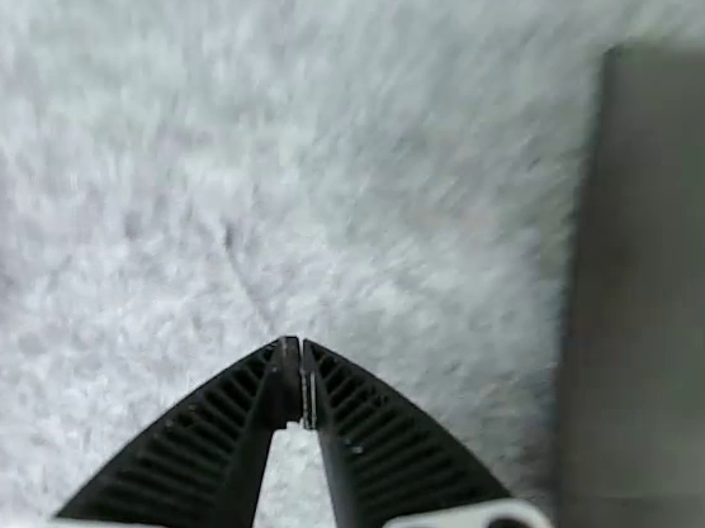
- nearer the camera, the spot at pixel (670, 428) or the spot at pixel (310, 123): the spot at pixel (310, 123)
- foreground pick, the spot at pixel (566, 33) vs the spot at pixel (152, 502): the spot at pixel (152, 502)
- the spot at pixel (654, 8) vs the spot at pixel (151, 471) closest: the spot at pixel (151, 471)
